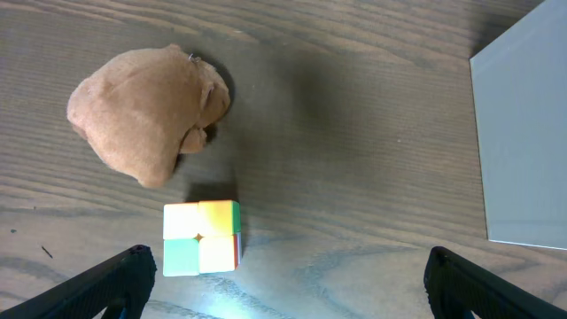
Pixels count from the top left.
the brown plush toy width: 98 millimetres
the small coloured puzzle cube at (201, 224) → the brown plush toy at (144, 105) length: 88 millimetres
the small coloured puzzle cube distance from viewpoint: 203 millimetres
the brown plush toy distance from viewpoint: 186 millimetres
